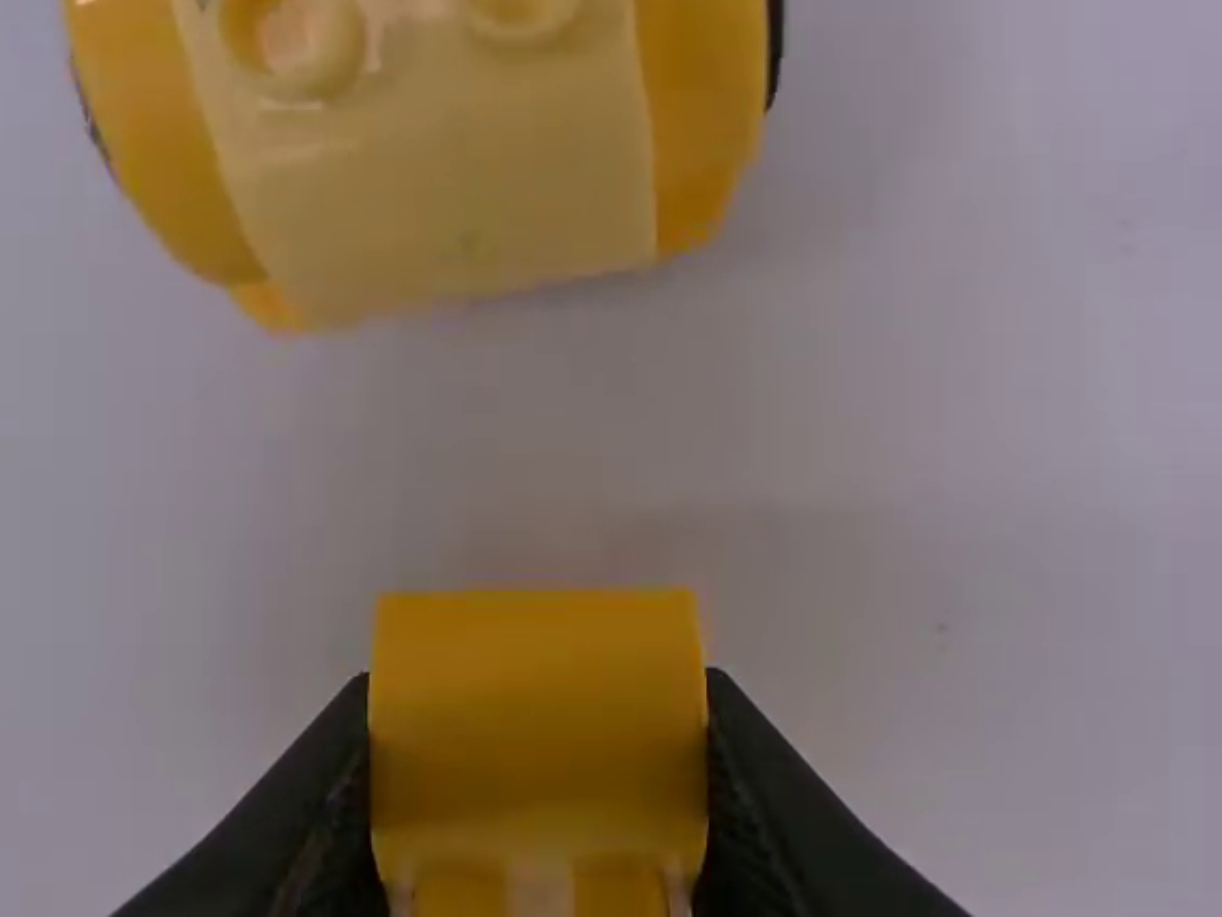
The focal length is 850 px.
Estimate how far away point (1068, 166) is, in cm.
10.0
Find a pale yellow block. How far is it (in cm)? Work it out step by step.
Location: (464, 155)
Opposite edges: (206, 111), (636, 41)
Span in pixels = sqrt((636 - 206)^2 + (111 - 41)^2) = 436 px
Physical span ≈ 3.2 cm
Depth = focal length * physical span / span in pixels = 850 * 3.2 / 436 = 6.2 cm
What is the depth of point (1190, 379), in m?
0.108
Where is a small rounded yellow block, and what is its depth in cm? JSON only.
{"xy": [374, 99], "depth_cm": 6.1}
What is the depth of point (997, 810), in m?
0.130
